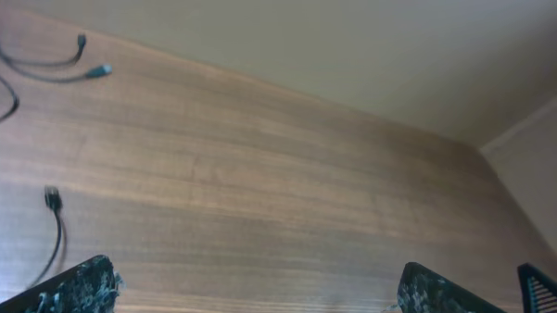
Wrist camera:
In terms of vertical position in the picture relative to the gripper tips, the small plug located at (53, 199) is further up.
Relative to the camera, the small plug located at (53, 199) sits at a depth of 37.2 cm.
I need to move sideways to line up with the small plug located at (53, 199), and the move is 25.9 cm to the left.
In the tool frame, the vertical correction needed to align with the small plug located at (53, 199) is 12.8 cm down.
